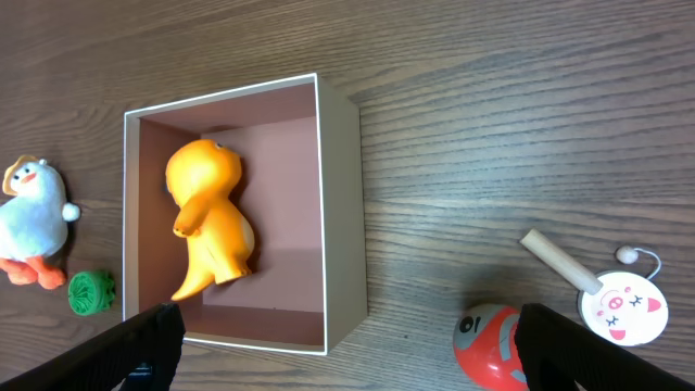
Suppose the right side of the image were blacked out. Would the red ball toy be hidden? yes
Which way should the red ball toy slide to reach the nearer side edge of the photo, left or right? right
